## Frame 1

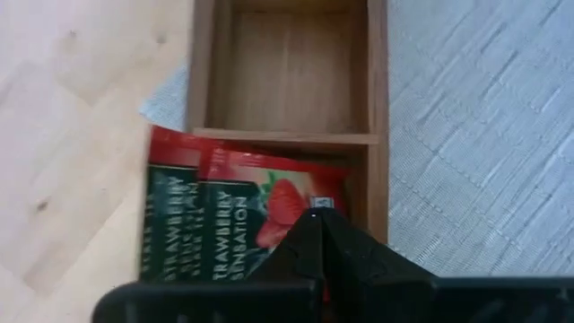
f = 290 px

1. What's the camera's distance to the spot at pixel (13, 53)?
~15.8 centimetres
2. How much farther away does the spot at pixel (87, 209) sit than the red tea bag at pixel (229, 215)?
~4.7 centimetres
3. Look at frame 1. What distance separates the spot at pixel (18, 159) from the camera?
~15.1 centimetres
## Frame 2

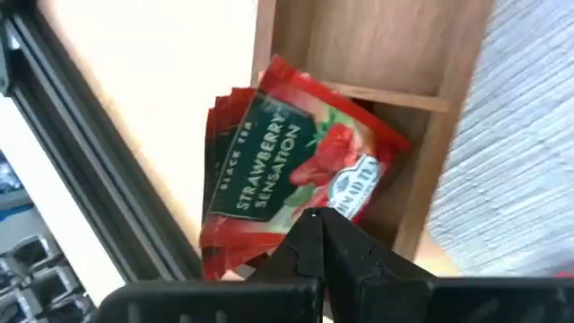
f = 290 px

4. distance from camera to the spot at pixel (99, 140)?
~21.6 centimetres
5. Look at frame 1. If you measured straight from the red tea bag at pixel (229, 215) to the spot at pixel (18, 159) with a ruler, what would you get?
~13.3 centimetres
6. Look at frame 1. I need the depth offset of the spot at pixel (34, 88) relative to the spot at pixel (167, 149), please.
~5.5 centimetres
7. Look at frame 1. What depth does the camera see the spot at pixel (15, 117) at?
~15.4 centimetres
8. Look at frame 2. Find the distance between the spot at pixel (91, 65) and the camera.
~22.3 centimetres
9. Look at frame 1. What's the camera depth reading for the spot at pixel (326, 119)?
~15.1 centimetres
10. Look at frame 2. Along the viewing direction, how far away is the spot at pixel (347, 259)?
~6.9 centimetres
